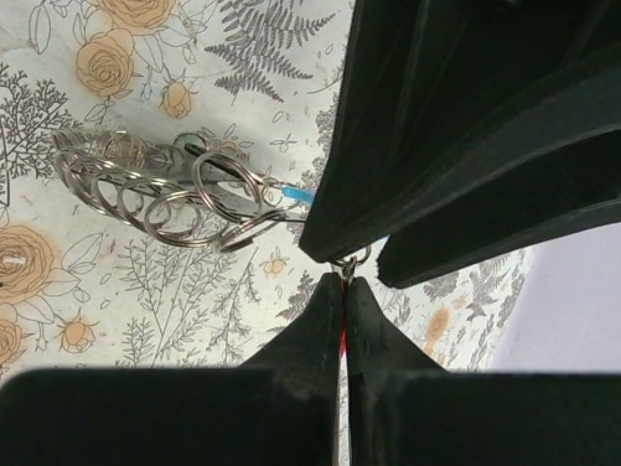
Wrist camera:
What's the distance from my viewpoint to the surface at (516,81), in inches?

3.6 inches.

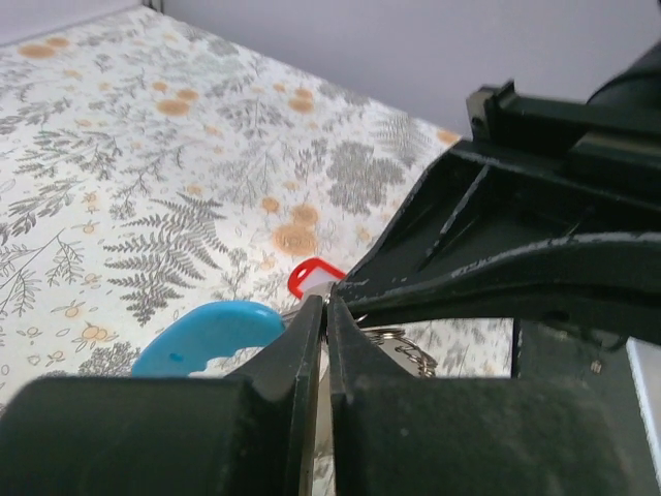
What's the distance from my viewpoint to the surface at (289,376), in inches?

3.0 inches.

